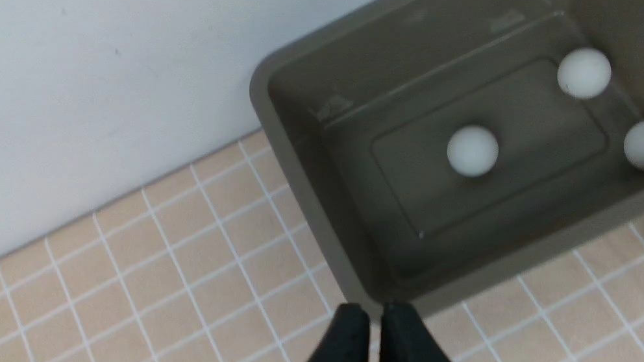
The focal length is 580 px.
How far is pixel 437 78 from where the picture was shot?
0.503 meters

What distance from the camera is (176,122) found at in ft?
1.531

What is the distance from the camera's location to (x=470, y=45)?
49.9cm

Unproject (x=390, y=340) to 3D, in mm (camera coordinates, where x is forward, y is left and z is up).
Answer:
(97, -11, -27)

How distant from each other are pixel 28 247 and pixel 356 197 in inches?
11.52

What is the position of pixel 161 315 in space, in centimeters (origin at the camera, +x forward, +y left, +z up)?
(49.1, 13.1, -11.1)

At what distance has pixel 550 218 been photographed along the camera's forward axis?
1.477 ft

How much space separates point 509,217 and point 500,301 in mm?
67

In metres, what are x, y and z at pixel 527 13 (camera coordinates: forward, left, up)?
(0.494, -0.174, 0.142)

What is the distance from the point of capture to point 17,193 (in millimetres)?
460

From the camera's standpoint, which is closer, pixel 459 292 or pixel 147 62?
pixel 459 292

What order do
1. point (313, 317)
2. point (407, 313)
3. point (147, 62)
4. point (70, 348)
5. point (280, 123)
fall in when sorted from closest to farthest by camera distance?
point (407, 313), point (147, 62), point (280, 123), point (313, 317), point (70, 348)

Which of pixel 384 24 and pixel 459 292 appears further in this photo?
pixel 384 24

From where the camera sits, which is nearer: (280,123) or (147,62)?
(147,62)

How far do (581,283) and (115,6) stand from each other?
36.9 centimetres

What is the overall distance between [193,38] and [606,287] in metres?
0.346

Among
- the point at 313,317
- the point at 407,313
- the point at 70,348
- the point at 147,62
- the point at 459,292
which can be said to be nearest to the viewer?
the point at 407,313

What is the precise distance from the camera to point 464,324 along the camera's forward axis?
1.451 ft

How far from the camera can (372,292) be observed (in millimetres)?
384

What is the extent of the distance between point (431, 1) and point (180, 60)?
0.601 feet

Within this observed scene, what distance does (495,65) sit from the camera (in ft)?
1.628

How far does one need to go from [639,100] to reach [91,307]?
0.482m

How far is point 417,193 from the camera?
0.477 m
